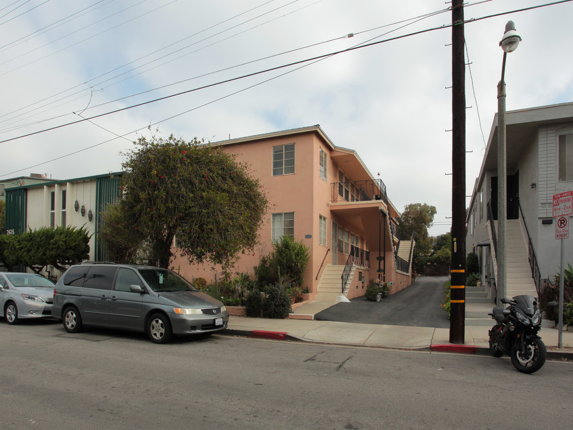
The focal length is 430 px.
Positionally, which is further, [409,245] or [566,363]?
[409,245]

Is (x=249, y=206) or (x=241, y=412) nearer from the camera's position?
(x=241, y=412)

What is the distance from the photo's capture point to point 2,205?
1373 inches

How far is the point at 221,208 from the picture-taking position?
37.9 feet

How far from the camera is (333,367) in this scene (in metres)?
7.24

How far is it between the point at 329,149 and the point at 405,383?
1505cm

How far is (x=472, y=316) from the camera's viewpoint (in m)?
12.9

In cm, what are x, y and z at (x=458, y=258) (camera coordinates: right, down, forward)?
(366, 92, 925)

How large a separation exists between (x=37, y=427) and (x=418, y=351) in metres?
7.02

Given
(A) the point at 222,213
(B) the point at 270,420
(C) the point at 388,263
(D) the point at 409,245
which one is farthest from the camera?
(D) the point at 409,245

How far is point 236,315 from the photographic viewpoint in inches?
542

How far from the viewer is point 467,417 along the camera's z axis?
4798 mm

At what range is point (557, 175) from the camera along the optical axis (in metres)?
13.5

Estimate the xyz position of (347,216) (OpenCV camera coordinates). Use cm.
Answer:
(309, 8, 2215)

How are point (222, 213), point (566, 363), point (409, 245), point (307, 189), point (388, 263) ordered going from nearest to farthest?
1. point (566, 363)
2. point (222, 213)
3. point (307, 189)
4. point (388, 263)
5. point (409, 245)

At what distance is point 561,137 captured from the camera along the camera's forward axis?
536 inches

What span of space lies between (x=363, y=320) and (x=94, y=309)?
7.57 m

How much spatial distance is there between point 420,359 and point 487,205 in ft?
42.7

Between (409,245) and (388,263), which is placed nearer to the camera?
(388,263)

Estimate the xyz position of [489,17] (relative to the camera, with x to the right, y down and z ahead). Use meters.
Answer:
(4.41, -4.29, 9.45)

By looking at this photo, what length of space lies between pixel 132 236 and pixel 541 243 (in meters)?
12.5

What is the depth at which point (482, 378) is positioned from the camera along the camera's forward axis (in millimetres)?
6611

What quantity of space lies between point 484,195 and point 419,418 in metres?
19.4
